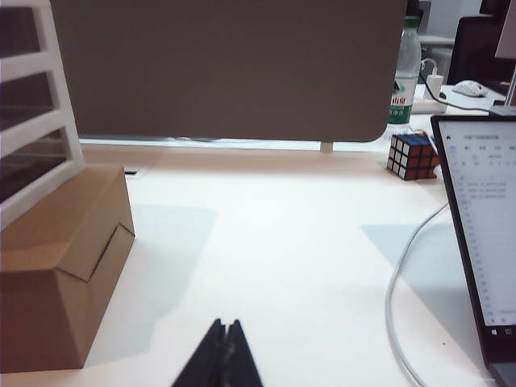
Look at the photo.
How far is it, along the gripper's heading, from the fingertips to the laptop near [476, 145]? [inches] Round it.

The fingertips would come level with the laptop near [476, 145] after a forward move of 9 inches.

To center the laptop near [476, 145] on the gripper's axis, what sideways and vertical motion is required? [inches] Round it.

To center the laptop near [476, 145] on the tool axis, the gripper moves 7 inches to the right and 2 inches down.

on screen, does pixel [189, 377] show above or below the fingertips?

Pixel [189, 377] appears below the fingertips in the image.

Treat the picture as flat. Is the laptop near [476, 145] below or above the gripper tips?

In the picture, the laptop near [476, 145] is above the gripper tips.

